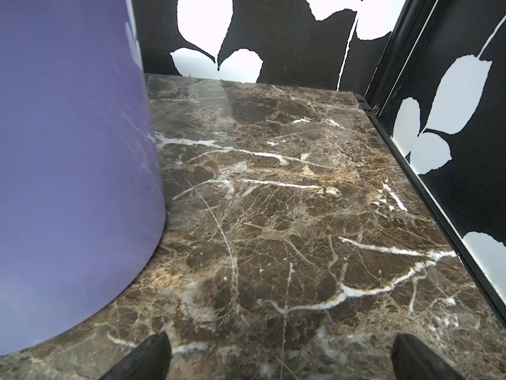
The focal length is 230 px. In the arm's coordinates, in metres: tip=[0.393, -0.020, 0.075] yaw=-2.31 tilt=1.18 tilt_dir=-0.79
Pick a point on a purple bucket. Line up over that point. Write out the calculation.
Purple bucket: pixel (59, 204)
Going straight down, the gripper lands at: (266, 371)
Offset right in the image ~ -0.094 m
Offset up in the image ~ 0.038 m
Image right, in the arm's axes = (cos(yaw), sin(yaw)) = (cos(-2.31), sin(-2.31)) = (-0.674, -0.739)
Image up, in the arm's axes = (-sin(yaw), cos(yaw)) = (0.739, -0.674)
Move = offset right * image right + offset up * image up = -0.094 * (-0.674, -0.739) + 0.038 * (0.739, -0.674) = (0.091, 0.044) m
Goal = tip + move = (0.393, -0.020) + (0.091, 0.044) = (0.484, 0.024) m
Distance to move = sqrt(0.091**2 + 0.044**2) = 0.101 m
Lined up before the move (within 0.02 m)? 0.101 >= 0.02, so no
